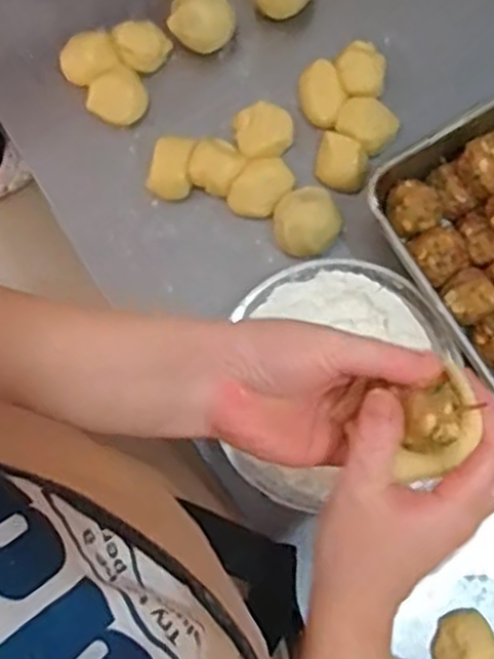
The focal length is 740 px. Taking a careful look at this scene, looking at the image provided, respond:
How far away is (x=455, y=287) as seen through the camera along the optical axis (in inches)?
22.13

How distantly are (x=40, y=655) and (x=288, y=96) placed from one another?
0.522 m

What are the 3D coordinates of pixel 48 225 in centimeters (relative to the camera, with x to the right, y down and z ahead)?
(-39.4, -21.5, 155.5)

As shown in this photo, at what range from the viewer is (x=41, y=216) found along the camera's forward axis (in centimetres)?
155.4

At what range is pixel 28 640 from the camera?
0.832 ft

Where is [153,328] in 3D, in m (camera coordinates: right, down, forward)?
(-0.045, -0.001, 0.379)

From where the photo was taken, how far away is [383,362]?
36.7cm

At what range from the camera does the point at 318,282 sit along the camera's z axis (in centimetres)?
58.7

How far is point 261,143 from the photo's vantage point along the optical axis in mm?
640

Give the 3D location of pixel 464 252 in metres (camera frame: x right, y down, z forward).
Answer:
(0.176, -0.062, 0.571)

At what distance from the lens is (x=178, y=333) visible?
0.375m

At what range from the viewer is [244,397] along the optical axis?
0.377 metres

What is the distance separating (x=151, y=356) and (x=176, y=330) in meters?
0.018

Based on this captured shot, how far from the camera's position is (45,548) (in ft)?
0.890

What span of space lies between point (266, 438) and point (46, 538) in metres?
0.139
